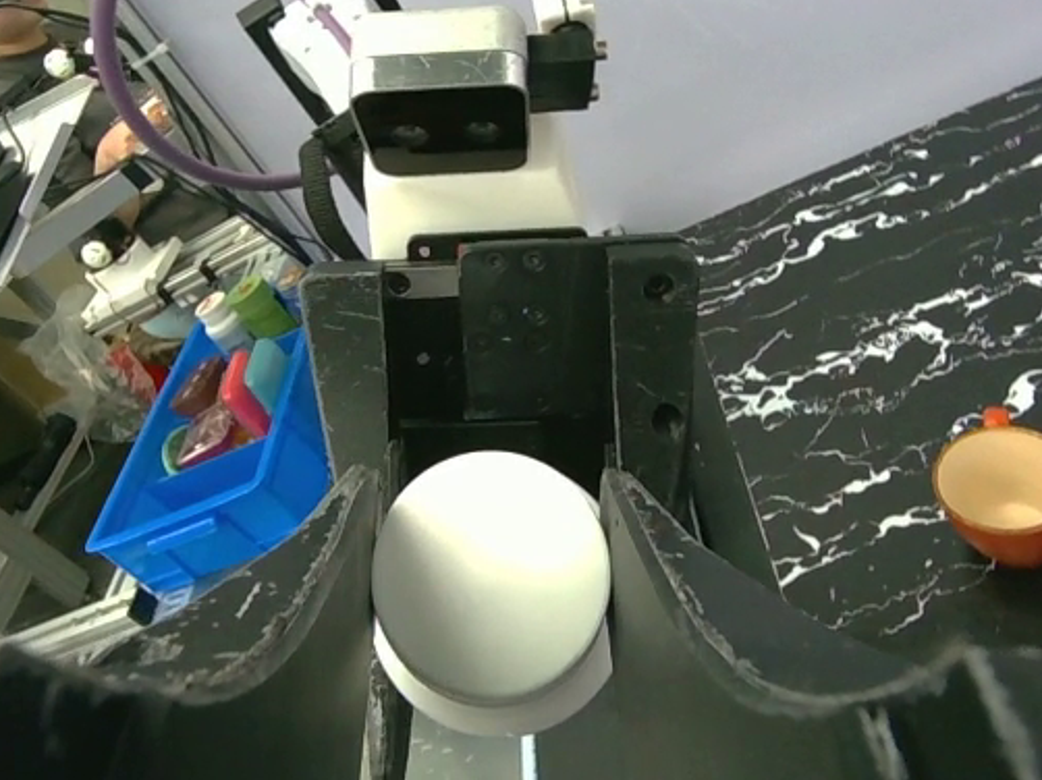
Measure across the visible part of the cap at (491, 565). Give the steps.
Real size: about 4.2 cm
Endpoints: (491, 451), (491, 737)
Size in pixels = 737 - 451 = 286 px
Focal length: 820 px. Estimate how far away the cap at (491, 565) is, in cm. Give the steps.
Distance from the camera = focal length * real size / size in pixels = 820 * 4.2 / 286 = 12.0 cm
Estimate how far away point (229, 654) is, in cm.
7.2
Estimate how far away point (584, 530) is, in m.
0.125
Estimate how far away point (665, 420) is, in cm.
20.2
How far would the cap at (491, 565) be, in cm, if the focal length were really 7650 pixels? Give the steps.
Distance from the camera = focal length * real size / size in pixels = 7650 * 4.2 / 286 = 112.3 cm
